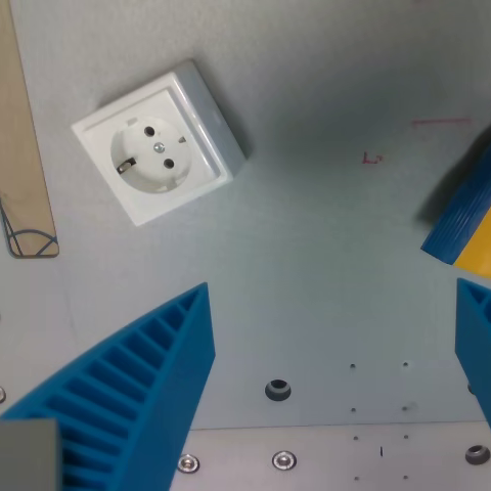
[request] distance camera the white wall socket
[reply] 32.7 centimeters
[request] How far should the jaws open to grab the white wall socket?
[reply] 7.0 centimeters
